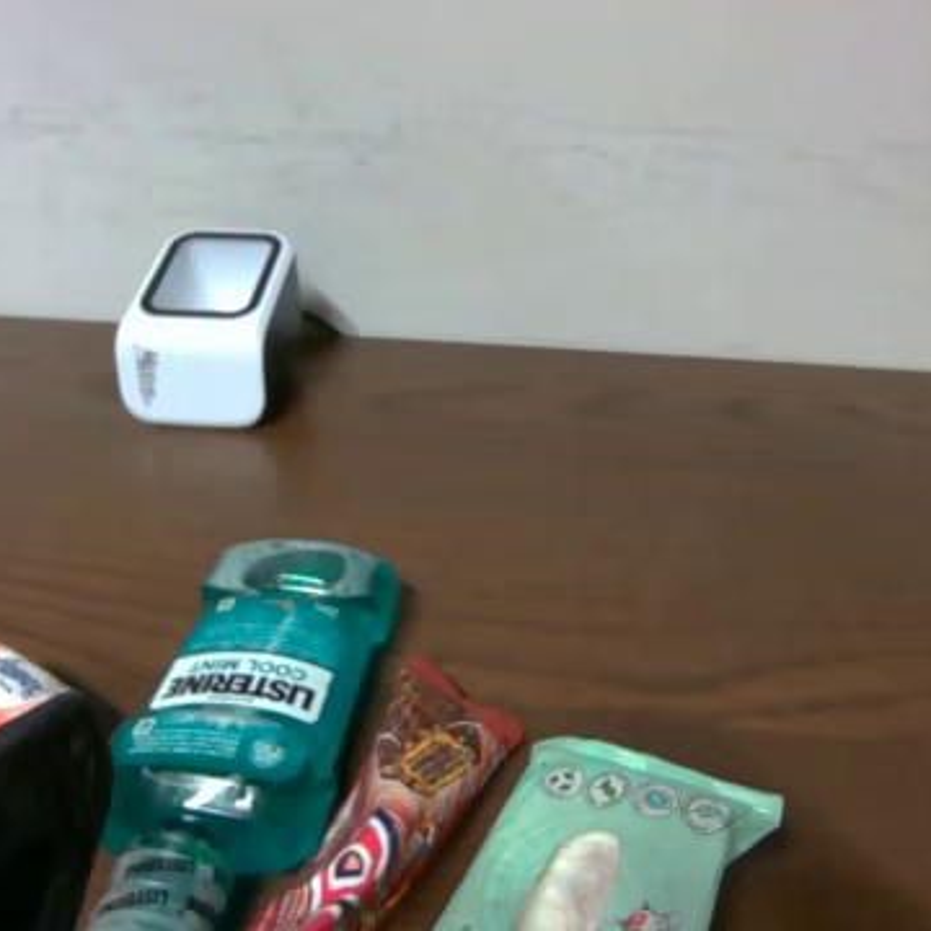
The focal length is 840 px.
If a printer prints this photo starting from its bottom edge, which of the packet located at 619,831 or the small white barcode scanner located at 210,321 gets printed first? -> The packet
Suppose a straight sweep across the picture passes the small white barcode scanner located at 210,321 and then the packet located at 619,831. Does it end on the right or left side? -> Right
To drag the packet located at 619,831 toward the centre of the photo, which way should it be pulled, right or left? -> Left
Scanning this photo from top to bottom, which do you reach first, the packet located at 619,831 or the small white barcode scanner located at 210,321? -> The small white barcode scanner
